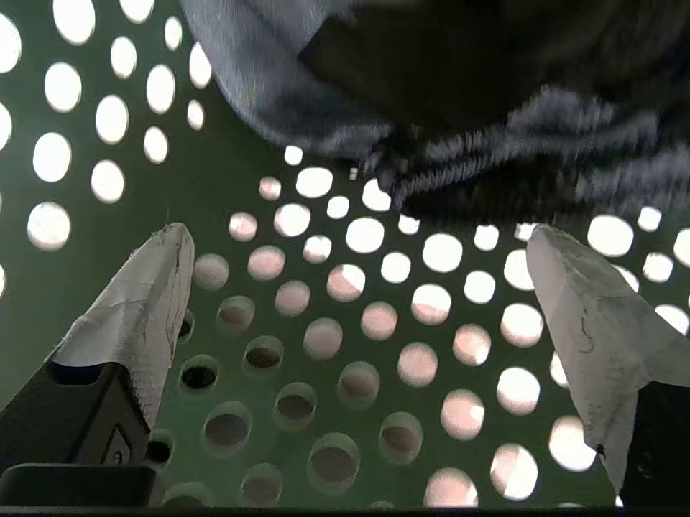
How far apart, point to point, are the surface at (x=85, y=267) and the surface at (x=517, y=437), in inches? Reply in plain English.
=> It's about 6.5 in.
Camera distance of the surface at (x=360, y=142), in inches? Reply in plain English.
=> That's 9.1 in.
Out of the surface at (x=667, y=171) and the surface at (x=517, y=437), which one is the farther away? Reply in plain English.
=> It would be the surface at (x=667, y=171).
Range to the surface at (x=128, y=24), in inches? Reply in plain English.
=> 7.1 in, roughly.
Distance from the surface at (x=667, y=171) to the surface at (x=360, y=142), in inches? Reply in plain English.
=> Looks like 5.1 in.
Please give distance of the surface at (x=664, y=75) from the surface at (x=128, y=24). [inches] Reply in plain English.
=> It's about 7.9 in.
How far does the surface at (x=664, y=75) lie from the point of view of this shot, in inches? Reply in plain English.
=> I'd say 6.8 in.
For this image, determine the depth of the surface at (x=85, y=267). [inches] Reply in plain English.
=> The camera is 6.8 in from the surface at (x=85, y=267).
